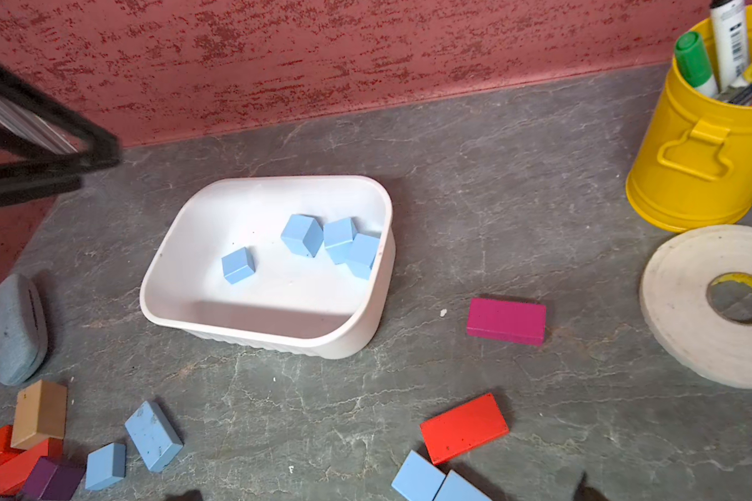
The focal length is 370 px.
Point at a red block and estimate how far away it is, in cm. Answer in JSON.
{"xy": [469, 426], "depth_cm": 27.8}
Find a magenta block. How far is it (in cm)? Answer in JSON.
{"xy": [498, 319], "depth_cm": 30.9}
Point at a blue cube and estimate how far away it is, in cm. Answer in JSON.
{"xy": [302, 234], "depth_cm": 38.7}
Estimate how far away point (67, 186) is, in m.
0.247
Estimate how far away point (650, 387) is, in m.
0.271
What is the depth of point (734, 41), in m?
0.251
